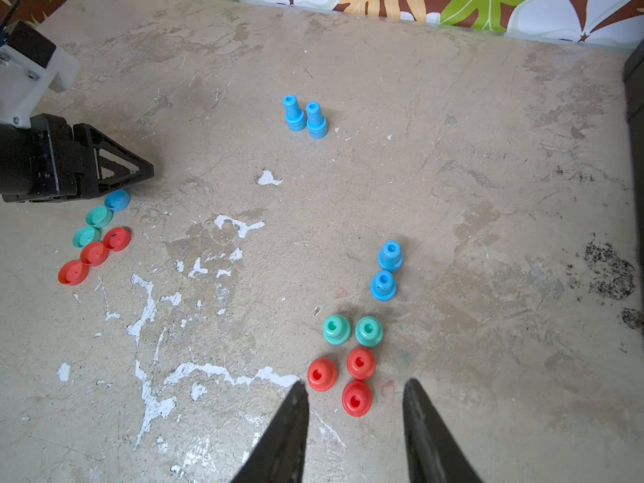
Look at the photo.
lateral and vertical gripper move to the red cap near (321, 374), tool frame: 3 cm left and 11 cm down
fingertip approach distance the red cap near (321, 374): 9 cm
